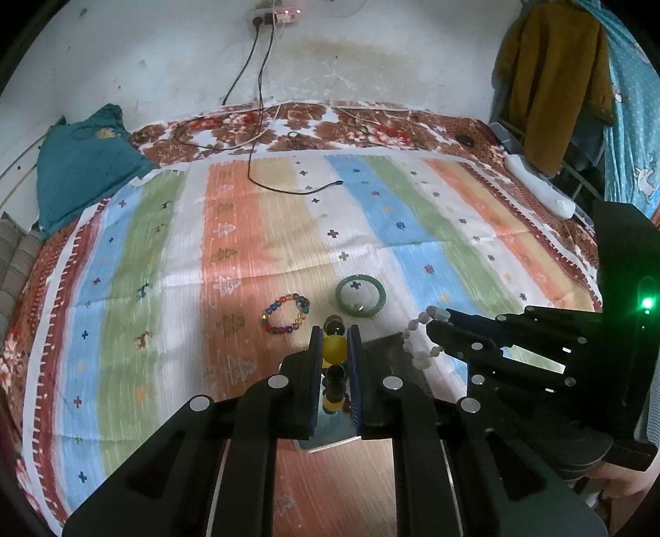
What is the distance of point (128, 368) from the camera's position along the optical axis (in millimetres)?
237

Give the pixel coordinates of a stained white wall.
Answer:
[391,53]

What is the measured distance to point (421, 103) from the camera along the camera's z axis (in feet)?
3.070

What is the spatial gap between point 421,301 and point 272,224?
292mm

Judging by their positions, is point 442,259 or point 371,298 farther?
point 442,259

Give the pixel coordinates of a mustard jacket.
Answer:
(549, 78)

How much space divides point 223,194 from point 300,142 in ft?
1.138

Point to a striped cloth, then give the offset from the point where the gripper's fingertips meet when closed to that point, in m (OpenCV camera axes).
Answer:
[166, 268], offset (-0.273, -0.041, 0.217)

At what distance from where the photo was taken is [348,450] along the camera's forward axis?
22.9 cm

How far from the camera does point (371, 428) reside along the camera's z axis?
6.5cm

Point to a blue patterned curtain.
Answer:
(636,124)

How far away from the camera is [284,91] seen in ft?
2.560

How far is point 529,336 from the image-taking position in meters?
0.124

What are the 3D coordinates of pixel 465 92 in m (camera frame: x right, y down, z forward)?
(0.659, -0.899, 0.906)

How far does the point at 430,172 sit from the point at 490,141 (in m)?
0.586

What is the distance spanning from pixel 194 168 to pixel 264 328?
0.506 m

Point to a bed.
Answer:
(454, 124)

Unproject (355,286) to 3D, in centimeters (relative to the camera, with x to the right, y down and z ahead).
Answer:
(3.2, 2.0, 38.3)

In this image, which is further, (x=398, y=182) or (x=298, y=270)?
(x=398, y=182)

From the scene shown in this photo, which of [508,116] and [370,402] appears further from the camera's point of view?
[508,116]

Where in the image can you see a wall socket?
[279,12]

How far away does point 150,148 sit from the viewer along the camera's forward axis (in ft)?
1.949

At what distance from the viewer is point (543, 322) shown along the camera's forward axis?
12.4 cm
